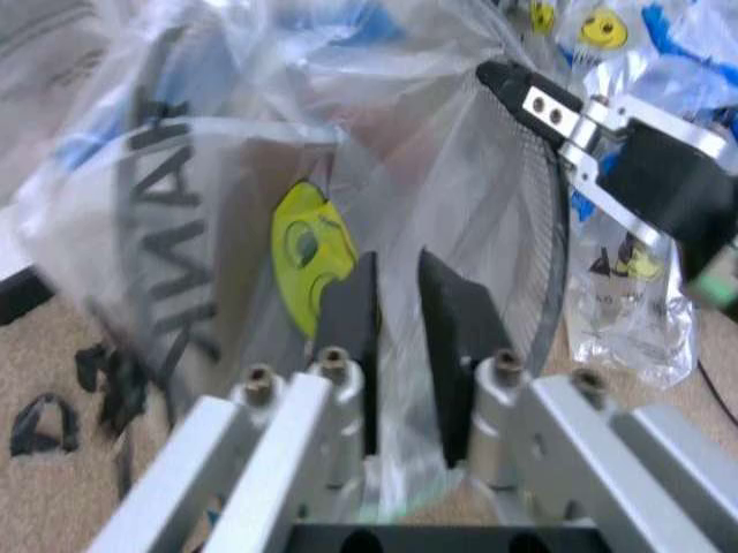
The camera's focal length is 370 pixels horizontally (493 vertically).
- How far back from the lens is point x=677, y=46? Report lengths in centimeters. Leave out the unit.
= 63
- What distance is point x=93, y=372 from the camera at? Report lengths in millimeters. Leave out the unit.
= 457
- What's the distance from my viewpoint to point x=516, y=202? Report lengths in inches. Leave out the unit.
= 8
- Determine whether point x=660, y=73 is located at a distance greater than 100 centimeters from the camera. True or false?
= False.
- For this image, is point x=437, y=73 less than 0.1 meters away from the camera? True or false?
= False.
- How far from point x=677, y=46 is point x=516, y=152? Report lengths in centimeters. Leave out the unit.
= 65
